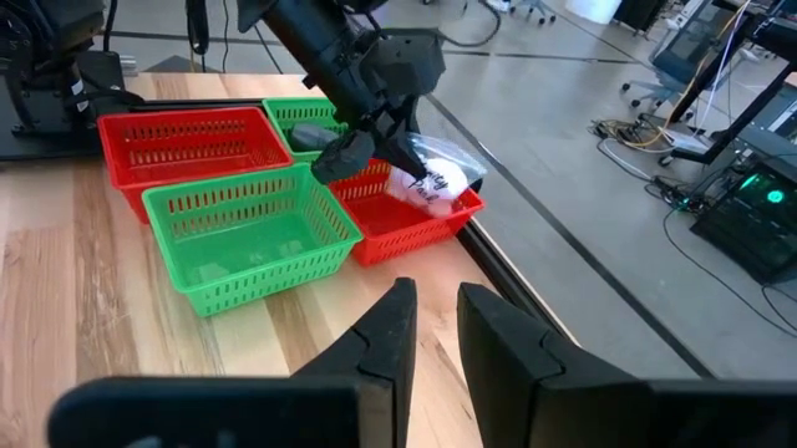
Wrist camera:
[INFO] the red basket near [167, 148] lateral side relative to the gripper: Left
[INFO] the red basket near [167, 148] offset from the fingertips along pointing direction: 33.1 cm
